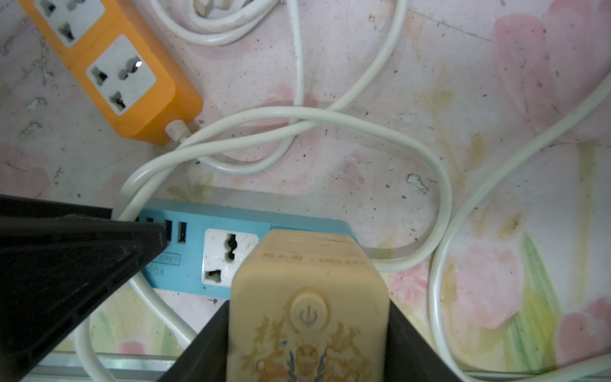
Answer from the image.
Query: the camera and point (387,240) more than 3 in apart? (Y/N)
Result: Y
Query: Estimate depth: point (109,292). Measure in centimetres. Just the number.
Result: 11.0
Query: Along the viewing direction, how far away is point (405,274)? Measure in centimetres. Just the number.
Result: 16.1
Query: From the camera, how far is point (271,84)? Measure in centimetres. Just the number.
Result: 15.7
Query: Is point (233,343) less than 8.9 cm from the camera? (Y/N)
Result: Y
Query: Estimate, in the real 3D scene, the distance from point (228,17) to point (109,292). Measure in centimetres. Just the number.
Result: 16.4
